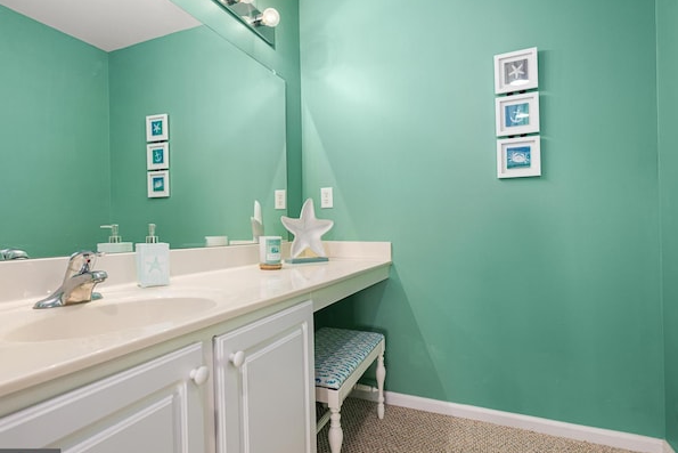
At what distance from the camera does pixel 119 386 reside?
54 centimetres

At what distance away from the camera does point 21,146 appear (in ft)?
2.88

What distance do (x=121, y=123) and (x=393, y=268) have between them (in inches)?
52.9

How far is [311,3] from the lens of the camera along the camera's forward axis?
2.02 meters

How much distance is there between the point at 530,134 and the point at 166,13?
5.14 feet

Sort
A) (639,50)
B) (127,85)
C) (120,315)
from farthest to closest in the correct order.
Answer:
(639,50) → (127,85) → (120,315)

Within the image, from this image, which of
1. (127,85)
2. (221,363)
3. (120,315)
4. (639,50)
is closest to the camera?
(221,363)

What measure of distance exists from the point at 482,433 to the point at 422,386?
0.34m

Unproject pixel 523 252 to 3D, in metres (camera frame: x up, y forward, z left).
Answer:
(-0.12, 1.54, -0.86)

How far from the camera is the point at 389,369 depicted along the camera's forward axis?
1832 millimetres

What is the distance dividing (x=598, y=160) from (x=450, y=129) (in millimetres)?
640

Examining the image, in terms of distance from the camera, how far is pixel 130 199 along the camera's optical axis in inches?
44.1

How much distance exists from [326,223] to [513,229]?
2.98ft

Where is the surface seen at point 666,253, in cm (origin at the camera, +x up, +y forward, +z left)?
(-11, 129, -128)

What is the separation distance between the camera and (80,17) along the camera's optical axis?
1.02 metres

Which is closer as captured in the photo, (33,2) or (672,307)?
(33,2)

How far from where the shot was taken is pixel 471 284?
1641 millimetres

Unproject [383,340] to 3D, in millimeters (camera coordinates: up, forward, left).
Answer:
(-575, 1687, -225)

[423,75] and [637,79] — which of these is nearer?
[637,79]

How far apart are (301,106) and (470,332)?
5.20ft

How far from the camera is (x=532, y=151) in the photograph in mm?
1493

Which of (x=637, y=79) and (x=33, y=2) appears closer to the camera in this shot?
(x=33, y=2)

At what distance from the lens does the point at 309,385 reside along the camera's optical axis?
107 cm
